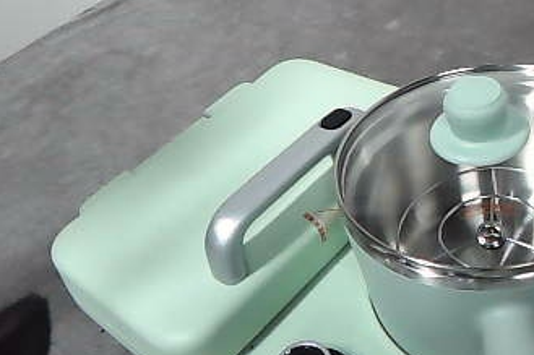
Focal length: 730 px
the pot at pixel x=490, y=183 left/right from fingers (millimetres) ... right 92
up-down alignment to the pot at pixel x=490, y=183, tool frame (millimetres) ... down 90
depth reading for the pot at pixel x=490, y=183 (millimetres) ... 389
